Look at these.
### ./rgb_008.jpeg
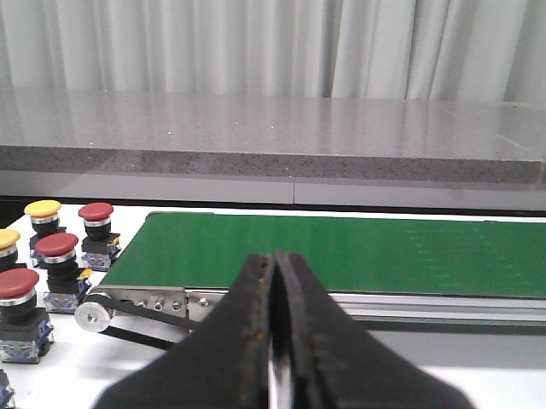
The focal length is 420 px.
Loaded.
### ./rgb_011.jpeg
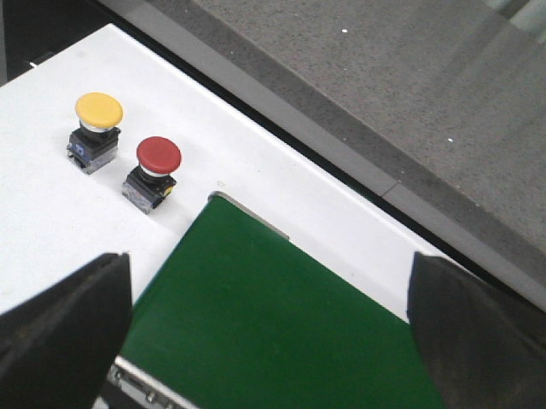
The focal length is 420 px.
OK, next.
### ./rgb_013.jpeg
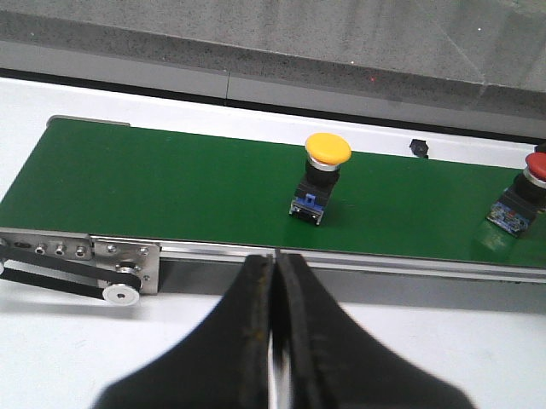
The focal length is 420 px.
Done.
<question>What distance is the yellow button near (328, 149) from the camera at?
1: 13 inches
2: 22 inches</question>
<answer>1</answer>
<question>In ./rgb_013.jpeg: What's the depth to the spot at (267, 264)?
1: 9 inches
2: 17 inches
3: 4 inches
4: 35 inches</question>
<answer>3</answer>
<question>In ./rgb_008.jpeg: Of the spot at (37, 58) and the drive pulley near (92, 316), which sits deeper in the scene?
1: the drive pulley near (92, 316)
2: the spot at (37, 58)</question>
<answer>2</answer>
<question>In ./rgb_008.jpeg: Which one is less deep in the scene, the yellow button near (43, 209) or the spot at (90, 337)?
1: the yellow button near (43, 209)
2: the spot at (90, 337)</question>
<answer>2</answer>
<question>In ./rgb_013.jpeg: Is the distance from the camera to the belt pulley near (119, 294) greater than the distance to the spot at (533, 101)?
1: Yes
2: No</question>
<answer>2</answer>
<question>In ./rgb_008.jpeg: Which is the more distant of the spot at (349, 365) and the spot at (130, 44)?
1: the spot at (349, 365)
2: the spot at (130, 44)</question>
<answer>2</answer>
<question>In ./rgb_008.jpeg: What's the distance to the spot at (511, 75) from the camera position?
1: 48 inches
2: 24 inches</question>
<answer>1</answer>
